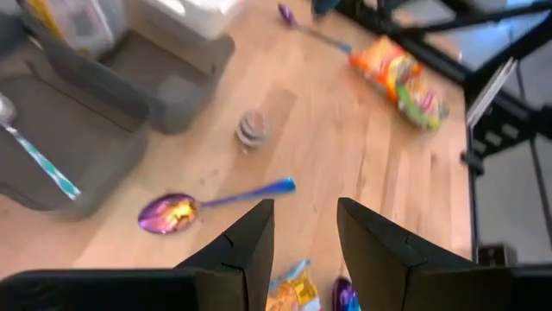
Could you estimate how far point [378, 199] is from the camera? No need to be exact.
About 17 inches from the camera.
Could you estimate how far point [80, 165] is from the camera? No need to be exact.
About 12 inches from the camera.
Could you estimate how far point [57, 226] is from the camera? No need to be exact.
About 11 inches from the camera.
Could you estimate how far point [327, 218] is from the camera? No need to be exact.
About 15 inches from the camera.
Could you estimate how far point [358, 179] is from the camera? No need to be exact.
About 17 inches from the camera.
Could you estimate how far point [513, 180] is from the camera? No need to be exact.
About 80 inches from the camera.
